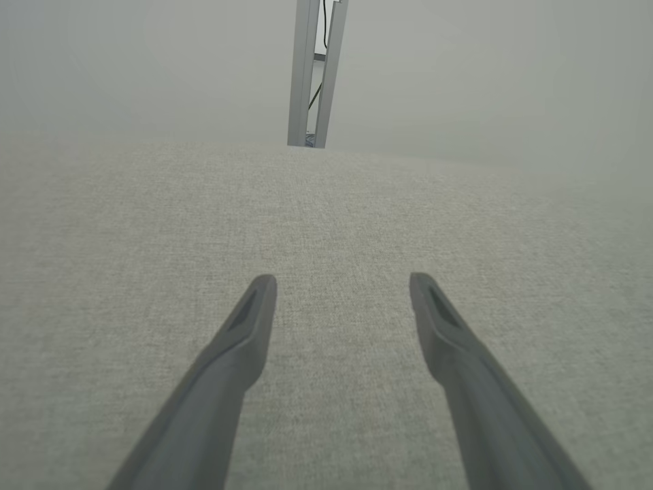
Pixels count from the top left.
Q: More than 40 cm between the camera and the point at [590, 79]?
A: Yes
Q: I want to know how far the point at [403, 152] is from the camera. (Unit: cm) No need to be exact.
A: Approximately 63 cm.
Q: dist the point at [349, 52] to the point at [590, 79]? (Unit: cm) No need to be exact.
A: I get 45 cm.
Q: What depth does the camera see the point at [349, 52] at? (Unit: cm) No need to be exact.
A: It's roughly 51 cm from the lens.
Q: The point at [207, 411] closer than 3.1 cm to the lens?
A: No
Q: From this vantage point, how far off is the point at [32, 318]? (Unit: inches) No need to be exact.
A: About 5 in from the camera.
